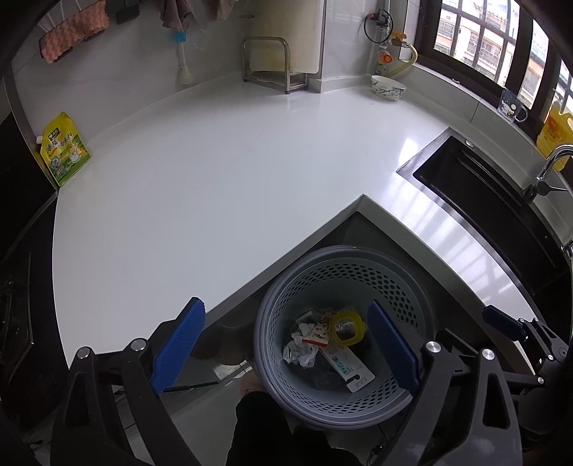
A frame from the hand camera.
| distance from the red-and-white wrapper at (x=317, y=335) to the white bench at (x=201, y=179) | 33.5 cm. |
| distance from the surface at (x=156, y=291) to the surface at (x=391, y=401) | 33.5 cm. |
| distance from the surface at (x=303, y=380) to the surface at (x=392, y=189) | 39.1 cm. |
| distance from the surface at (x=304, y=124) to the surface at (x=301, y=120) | 2.0 cm. |
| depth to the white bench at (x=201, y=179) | 30.7 cm. |
